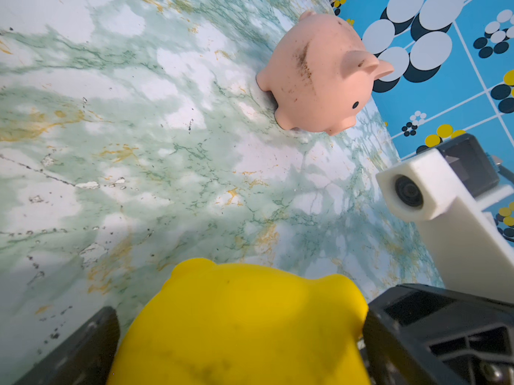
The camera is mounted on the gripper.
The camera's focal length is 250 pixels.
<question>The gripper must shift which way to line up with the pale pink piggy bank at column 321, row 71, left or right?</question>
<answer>Right, I think.</answer>
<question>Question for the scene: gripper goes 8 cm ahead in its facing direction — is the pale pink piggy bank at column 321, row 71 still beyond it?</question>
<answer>yes</answer>
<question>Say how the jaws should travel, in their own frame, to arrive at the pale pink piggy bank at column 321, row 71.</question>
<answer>It's 81 mm to the right, 67 mm up and 192 mm forward.</answer>
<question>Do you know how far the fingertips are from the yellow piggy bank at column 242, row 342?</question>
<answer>I'd put it at 22 mm.</answer>
